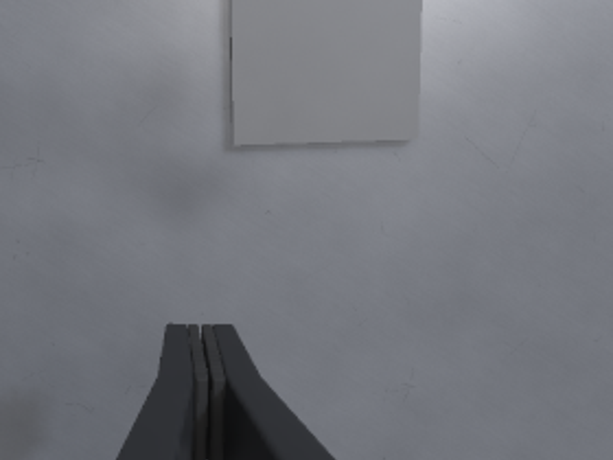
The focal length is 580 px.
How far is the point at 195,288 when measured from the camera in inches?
8.89

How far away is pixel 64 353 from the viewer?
0.220m

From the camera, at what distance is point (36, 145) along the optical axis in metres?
0.199

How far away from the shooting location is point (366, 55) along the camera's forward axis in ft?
0.706

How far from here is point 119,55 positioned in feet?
0.654

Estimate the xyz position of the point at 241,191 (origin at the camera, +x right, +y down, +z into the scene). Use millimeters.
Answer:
(-25, -15, 221)

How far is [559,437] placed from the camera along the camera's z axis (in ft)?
0.898

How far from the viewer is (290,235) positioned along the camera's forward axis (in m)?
0.230

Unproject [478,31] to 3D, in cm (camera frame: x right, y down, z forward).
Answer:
(6.0, -7.3, 22.8)

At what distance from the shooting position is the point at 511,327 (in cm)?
25.8

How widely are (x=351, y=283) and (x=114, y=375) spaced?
0.100m
